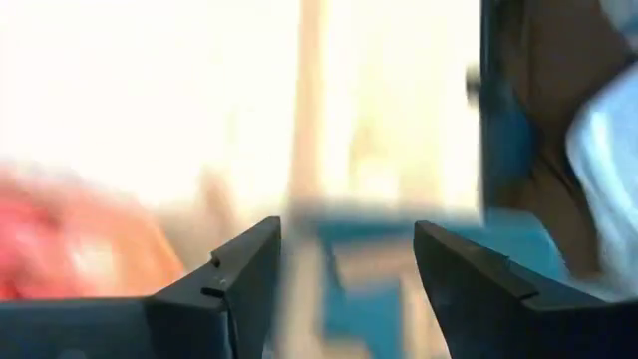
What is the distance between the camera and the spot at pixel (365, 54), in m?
0.251 meters

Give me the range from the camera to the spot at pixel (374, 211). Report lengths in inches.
10.1 inches

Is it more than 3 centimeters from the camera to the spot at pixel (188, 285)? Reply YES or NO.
YES

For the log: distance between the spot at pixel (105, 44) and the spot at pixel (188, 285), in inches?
7.1 inches

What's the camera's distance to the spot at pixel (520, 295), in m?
0.061 meters

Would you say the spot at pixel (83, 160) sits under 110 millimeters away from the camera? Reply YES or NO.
NO

